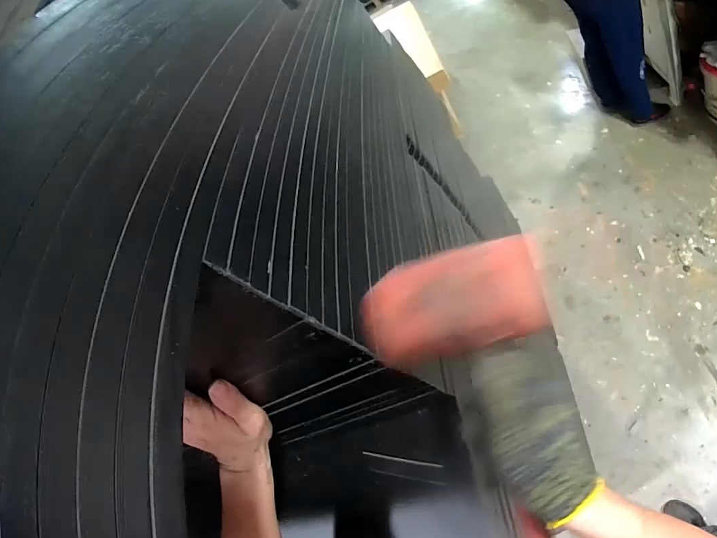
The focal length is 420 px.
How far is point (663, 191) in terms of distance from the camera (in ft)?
4.21

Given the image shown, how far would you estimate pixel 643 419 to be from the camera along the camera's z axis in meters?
1.01

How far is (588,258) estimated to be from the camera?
137.8cm

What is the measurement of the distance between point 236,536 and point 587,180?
1.70 meters

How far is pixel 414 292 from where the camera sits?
0.25 meters

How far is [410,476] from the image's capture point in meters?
0.36

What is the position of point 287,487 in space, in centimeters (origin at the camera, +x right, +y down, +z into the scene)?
(-10.1, 25.3, 44.8)

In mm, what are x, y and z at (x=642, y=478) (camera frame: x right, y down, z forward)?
(844, 641, 929)

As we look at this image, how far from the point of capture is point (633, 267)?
4.105 ft

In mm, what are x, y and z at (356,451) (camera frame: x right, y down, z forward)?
(-9, 188, 409)

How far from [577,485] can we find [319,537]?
30.4cm

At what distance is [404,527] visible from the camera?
1.098ft

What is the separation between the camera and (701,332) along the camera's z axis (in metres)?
0.97

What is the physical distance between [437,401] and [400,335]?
0.16 metres

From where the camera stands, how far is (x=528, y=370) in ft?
0.81
